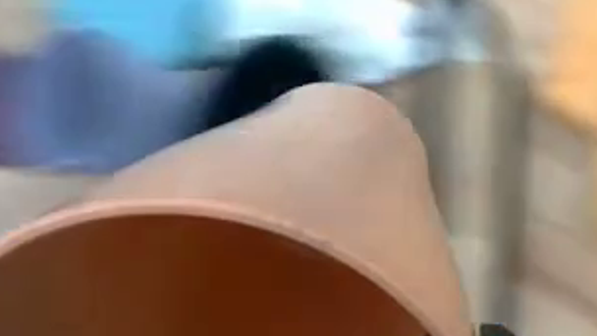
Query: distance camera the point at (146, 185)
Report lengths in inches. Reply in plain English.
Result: About 3 inches.
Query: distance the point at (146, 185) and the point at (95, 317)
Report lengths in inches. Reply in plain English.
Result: Roughly 2 inches.
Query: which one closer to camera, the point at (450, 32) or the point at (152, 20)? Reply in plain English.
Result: Should be the point at (450, 32).
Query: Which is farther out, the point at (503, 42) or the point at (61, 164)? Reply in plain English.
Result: The point at (503, 42) is deeper.
